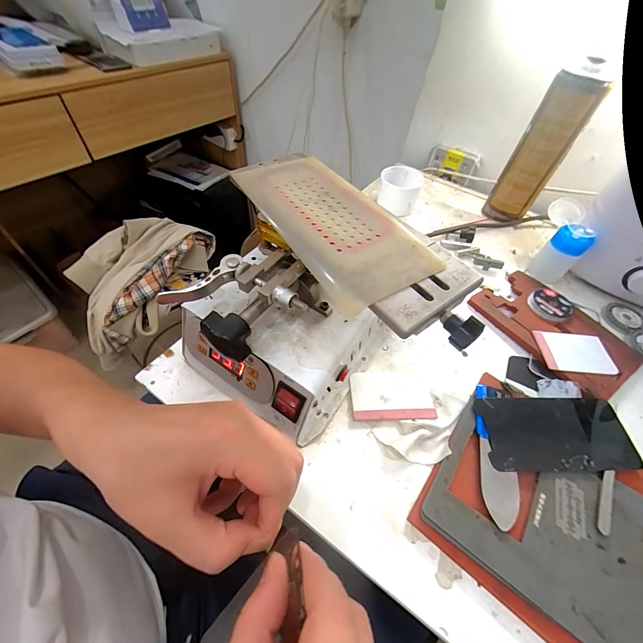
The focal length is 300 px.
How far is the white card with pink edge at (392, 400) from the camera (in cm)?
29.9
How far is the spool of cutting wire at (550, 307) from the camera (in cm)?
37.3
